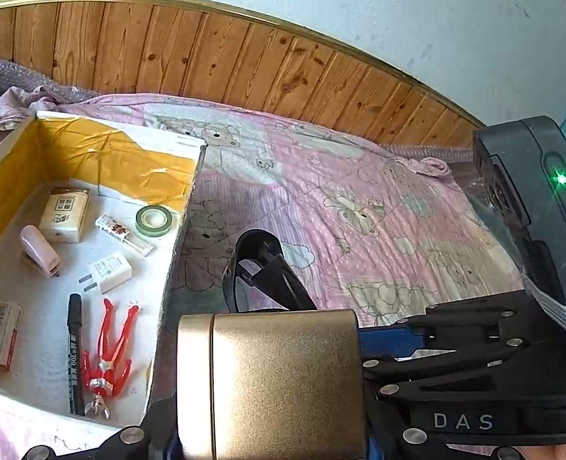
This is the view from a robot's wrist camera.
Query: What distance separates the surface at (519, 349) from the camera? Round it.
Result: About 4 inches
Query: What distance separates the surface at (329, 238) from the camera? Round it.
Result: About 20 inches
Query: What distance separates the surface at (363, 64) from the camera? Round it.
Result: About 26 inches
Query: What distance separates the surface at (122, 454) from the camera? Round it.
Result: About 2 inches
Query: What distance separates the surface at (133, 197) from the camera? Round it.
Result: About 16 inches
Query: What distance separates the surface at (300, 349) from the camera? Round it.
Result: About 3 inches
